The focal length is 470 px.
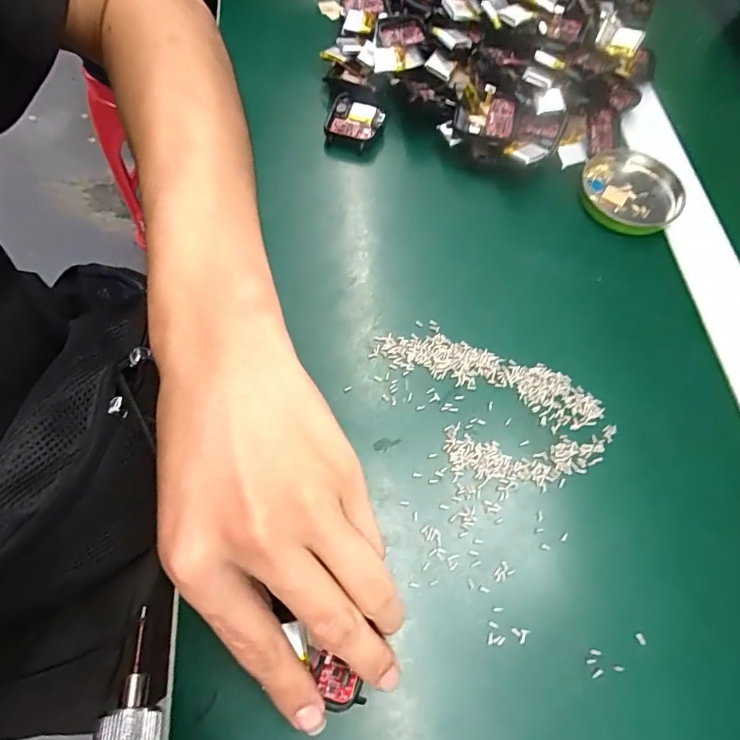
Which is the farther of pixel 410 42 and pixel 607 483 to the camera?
pixel 410 42

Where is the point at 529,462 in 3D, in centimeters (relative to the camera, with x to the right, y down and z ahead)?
(8.2, 4.7, 24.3)

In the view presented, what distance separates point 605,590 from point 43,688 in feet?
1.080

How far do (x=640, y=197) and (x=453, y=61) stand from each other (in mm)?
157

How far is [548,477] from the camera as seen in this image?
9.46 inches

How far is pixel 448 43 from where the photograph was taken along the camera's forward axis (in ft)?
1.017

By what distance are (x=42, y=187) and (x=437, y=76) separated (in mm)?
1223

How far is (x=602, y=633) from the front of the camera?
0.695 feet

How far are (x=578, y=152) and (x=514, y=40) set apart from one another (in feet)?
0.281

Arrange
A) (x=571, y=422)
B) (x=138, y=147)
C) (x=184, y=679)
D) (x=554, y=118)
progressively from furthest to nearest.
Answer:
(x=554, y=118), (x=571, y=422), (x=138, y=147), (x=184, y=679)

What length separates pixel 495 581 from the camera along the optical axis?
0.719 ft

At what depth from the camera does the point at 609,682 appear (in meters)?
0.205

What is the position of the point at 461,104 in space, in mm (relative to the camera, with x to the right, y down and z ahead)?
(60, -175, 311)

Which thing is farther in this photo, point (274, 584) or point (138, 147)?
point (138, 147)

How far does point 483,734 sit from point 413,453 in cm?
12.0

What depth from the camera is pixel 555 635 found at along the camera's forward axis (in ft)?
0.690

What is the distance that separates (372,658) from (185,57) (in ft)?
0.937

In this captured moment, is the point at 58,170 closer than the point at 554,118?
No

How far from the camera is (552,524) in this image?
231mm

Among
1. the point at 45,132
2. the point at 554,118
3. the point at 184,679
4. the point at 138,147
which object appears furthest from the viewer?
the point at 45,132

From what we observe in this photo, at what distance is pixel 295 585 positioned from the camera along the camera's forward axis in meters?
0.155

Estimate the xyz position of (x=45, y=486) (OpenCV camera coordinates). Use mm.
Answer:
(-192, 69, 281)

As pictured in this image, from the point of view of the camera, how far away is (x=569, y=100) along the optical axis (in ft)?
1.031
